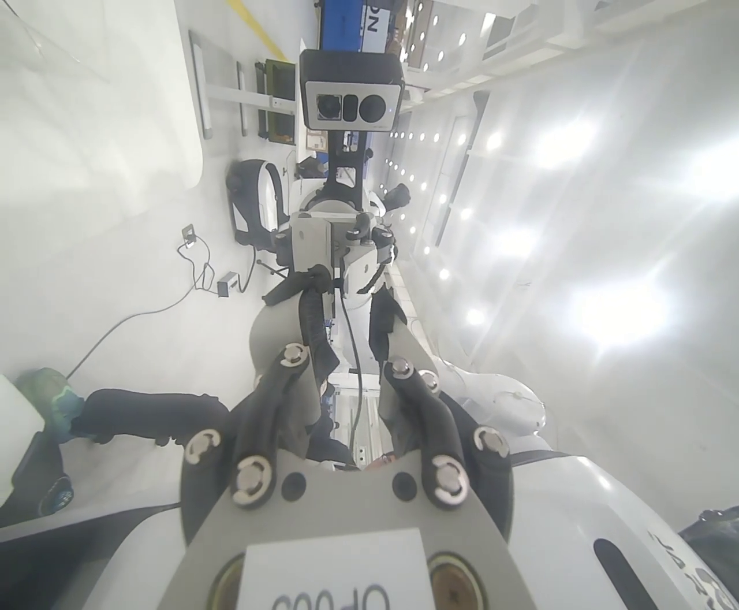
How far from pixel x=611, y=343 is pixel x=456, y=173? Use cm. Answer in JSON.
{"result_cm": 449}
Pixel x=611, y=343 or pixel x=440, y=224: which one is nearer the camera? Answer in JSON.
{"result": "pixel x=611, y=343"}
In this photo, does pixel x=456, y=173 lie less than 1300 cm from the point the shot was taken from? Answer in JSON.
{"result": true}
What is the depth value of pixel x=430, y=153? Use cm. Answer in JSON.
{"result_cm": 673}
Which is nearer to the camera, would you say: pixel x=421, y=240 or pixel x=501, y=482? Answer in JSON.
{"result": "pixel x=501, y=482"}
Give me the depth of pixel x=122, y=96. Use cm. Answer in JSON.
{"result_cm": 27}
